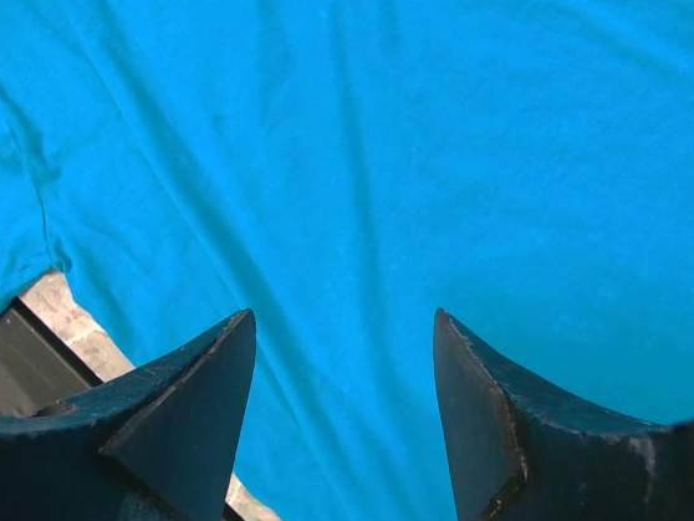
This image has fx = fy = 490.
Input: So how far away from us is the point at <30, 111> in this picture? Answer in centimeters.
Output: 30 centimeters
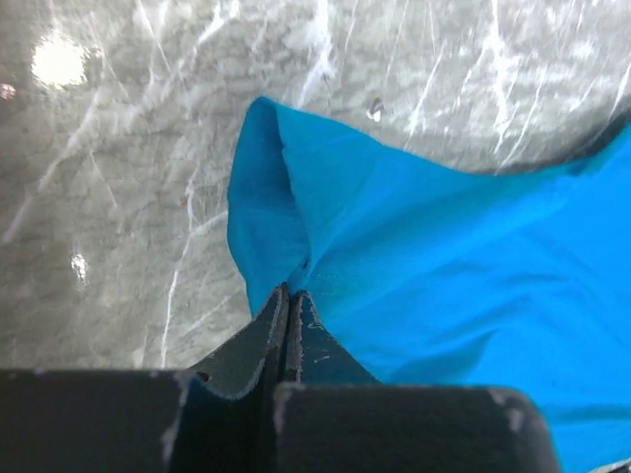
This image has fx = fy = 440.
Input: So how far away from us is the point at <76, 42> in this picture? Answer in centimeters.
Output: 18 centimeters
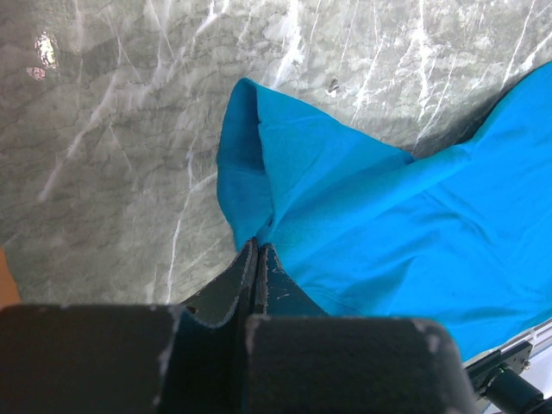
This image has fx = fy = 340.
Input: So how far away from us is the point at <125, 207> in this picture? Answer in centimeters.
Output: 21 centimeters
